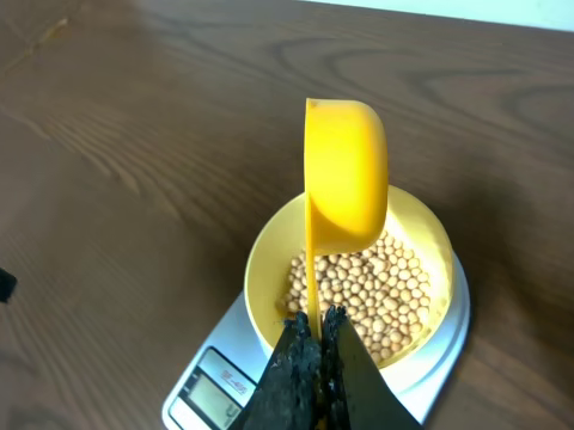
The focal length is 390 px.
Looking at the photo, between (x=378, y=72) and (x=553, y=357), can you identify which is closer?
(x=553, y=357)

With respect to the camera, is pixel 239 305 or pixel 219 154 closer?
pixel 239 305

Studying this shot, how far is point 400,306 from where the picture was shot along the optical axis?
0.756 ft

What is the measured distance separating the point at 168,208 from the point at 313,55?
248 millimetres

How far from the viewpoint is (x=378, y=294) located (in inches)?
9.26

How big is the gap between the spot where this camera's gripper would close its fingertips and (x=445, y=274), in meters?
0.13

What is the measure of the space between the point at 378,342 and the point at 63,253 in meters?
0.35

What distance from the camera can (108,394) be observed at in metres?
0.32

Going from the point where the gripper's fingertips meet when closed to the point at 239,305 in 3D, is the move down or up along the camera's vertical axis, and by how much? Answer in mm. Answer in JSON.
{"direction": "down", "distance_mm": 34}

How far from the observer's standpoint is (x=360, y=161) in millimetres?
114

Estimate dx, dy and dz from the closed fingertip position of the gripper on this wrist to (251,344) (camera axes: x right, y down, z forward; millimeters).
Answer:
(-29, 57, 180)

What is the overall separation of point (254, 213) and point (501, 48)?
296mm

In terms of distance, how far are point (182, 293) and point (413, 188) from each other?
8.66 inches

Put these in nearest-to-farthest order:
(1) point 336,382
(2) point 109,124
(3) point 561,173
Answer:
(1) point 336,382
(3) point 561,173
(2) point 109,124

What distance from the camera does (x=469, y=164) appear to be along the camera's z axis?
0.32 metres

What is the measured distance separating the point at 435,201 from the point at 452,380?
137 millimetres

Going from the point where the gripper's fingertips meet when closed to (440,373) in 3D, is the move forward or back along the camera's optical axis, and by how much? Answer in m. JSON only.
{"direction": "forward", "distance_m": 0.131}

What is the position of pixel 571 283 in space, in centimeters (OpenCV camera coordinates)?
(19.0, 4.6, 24.7)

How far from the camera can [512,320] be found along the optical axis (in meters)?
0.25

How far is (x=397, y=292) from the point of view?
0.23 m

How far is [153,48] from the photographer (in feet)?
1.97

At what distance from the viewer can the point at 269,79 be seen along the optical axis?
468 millimetres

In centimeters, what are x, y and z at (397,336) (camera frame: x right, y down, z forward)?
(6.4, 7.0, 22.1)

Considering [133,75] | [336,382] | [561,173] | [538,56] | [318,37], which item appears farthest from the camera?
[133,75]

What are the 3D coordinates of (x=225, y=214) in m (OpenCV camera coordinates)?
(-0.058, -0.001, 0.377)

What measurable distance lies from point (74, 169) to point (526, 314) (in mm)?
507

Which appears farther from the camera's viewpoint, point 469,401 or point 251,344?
point 251,344
